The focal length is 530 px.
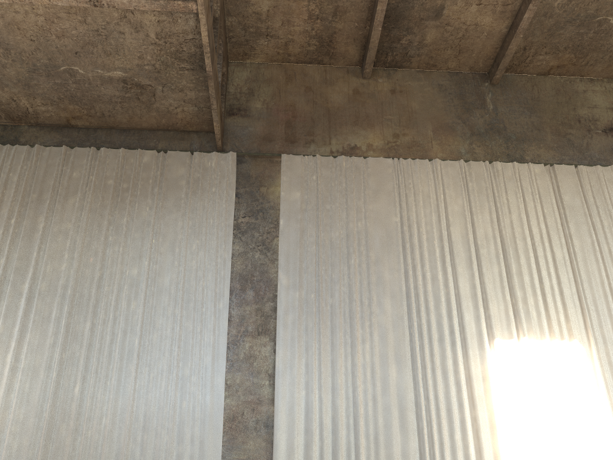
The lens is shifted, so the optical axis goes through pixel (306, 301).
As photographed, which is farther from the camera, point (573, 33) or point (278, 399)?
point (573, 33)

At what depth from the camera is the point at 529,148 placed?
40.4 ft

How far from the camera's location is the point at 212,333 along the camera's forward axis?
9805 mm

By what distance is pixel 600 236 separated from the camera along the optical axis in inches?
443

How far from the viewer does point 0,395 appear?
910 cm

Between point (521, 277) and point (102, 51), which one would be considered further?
point (521, 277)

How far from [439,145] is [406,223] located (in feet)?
8.06

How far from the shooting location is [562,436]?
9.47 m

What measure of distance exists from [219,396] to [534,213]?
768cm

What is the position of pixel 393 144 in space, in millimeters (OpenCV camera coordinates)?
(1987, -3607, 12084)

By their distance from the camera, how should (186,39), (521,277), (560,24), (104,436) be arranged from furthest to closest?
1. (560,24)
2. (521,277)
3. (186,39)
4. (104,436)

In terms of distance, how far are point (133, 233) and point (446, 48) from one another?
27.8 ft

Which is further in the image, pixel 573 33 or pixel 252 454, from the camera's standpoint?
pixel 573 33

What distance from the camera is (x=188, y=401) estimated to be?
9.26 meters

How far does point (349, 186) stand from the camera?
11.3 metres

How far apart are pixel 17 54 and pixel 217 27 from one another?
12.4ft

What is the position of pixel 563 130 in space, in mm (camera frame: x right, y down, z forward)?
(6150, -4071, 12584)

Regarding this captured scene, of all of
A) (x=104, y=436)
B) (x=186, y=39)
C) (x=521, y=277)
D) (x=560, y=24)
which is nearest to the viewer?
(x=104, y=436)

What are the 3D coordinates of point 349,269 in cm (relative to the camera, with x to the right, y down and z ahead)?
(86, -63, 1056)

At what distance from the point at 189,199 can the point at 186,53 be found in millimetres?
2759

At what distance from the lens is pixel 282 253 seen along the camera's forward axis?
416 inches

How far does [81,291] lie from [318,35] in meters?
7.78

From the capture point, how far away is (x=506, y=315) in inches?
407
